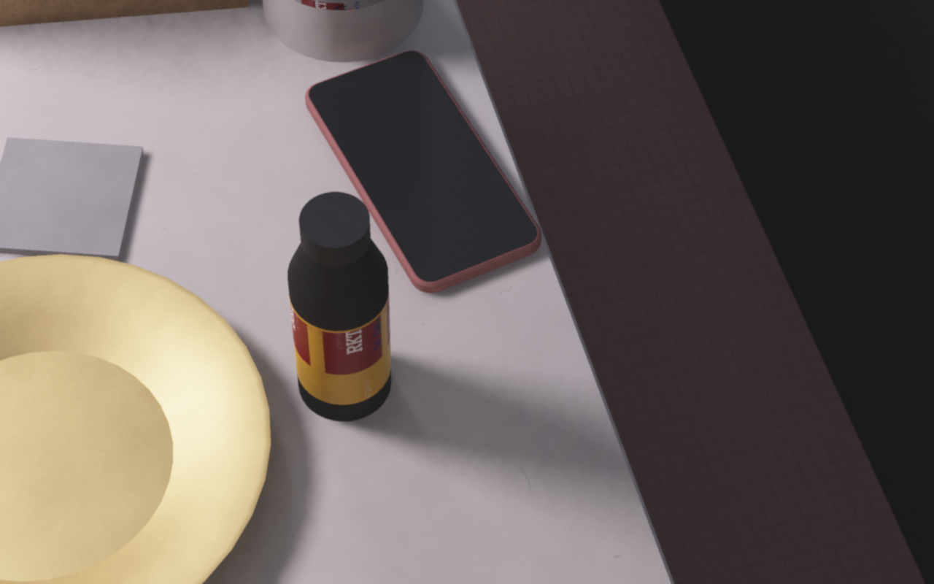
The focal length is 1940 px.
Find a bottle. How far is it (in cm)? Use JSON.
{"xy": [340, 310], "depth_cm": 83.8}
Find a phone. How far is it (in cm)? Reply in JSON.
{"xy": [422, 171], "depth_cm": 98.8}
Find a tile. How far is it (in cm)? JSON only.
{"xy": [66, 197], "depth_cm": 97.9}
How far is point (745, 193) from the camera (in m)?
1.774
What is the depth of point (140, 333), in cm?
92.4
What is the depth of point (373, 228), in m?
0.976
